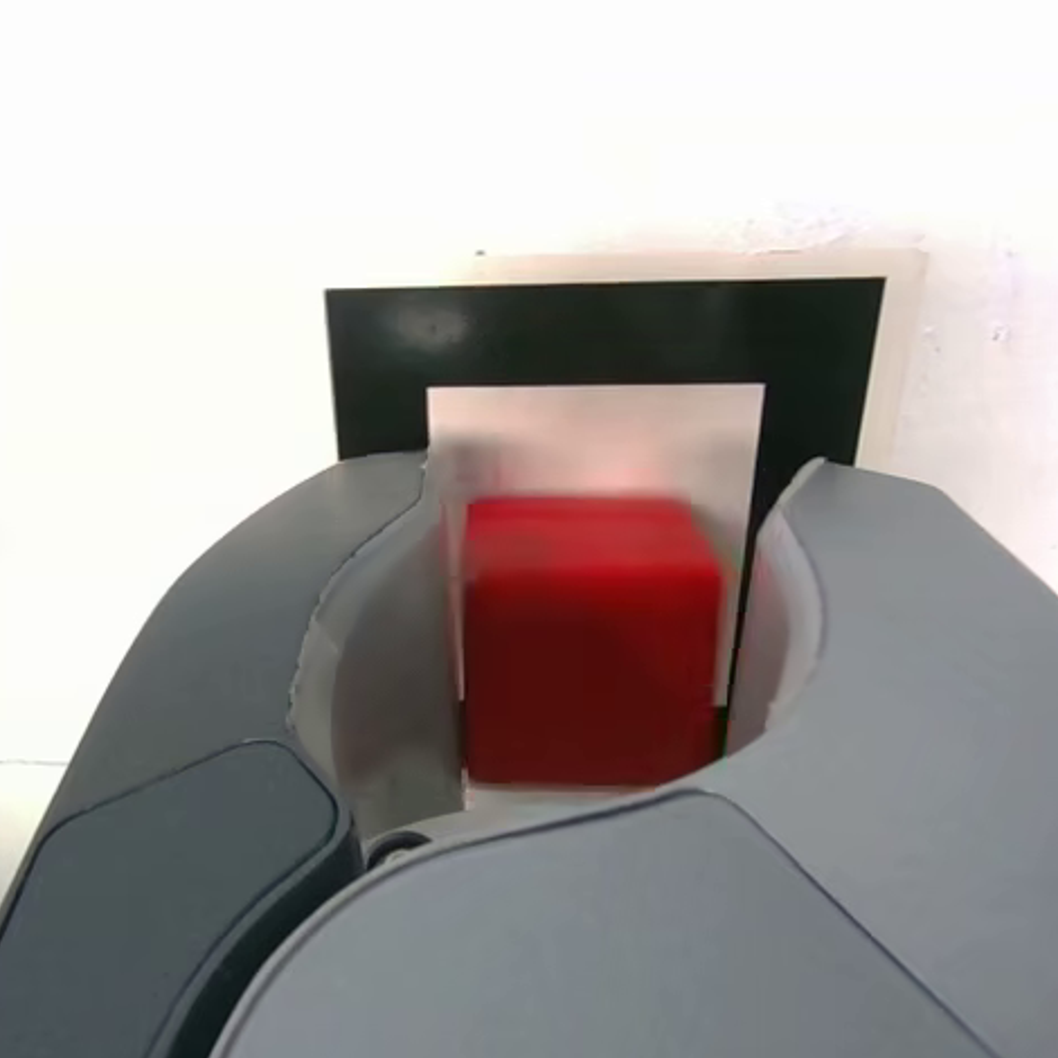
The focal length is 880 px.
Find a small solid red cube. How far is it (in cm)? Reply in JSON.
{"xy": [590, 595], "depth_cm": 13.6}
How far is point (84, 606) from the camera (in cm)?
19.2
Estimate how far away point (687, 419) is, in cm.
16.3
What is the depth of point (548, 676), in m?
0.139
